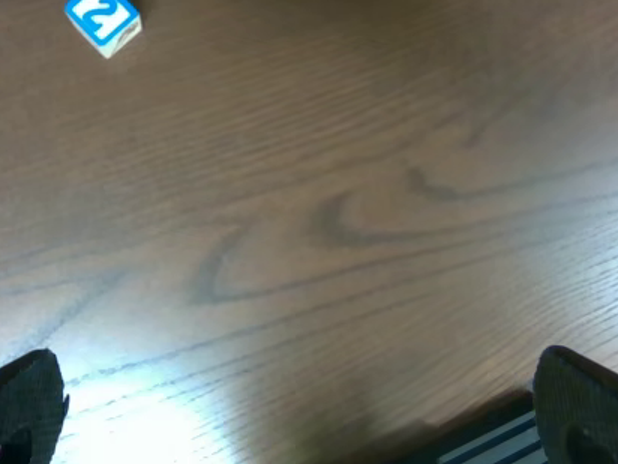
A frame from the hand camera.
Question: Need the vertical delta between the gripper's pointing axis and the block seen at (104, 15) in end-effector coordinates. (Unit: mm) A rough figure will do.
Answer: About 57 mm up.

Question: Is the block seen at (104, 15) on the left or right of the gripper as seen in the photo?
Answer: Should be left.

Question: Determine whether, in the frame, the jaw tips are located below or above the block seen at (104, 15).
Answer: The jaw tips appear below the block seen at (104, 15) in the frame.

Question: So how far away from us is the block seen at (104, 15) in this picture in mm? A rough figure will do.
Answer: 271 mm or so.

